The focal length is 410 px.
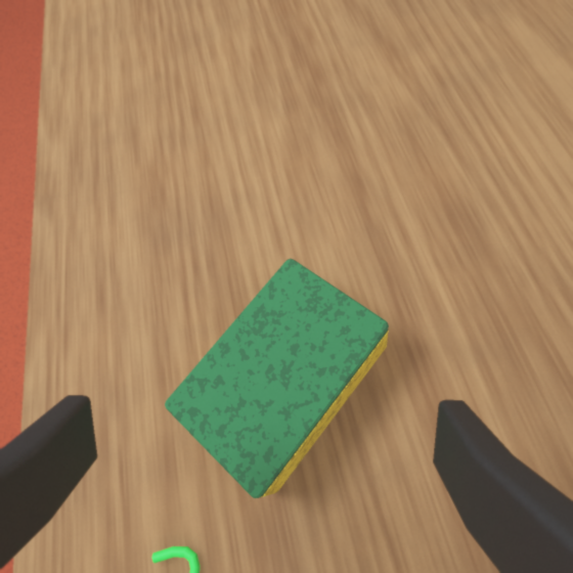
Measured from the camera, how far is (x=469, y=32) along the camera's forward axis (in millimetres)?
312

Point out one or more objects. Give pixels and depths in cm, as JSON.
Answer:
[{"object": "sponge", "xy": [278, 377], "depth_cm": 19.7}]

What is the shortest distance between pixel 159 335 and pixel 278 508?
125 mm

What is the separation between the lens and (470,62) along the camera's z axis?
0.982ft

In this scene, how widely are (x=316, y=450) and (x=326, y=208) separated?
0.15 metres

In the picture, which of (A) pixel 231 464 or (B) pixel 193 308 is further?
(B) pixel 193 308

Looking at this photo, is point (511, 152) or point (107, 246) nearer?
point (511, 152)

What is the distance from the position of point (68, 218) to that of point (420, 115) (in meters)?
0.28

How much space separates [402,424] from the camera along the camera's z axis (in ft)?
0.70

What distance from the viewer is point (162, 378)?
0.25 m

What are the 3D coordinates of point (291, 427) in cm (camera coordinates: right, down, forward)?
(0.2, 6.5, 18.6)

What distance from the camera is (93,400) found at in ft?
0.83

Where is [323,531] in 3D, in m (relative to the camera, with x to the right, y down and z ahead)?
(0.018, 0.121, 0.200)

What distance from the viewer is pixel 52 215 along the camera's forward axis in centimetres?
32.2

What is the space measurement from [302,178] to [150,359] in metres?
0.16

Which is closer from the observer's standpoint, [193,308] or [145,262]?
[193,308]

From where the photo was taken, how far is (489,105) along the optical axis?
0.921 feet

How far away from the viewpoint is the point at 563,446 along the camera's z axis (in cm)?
19.4
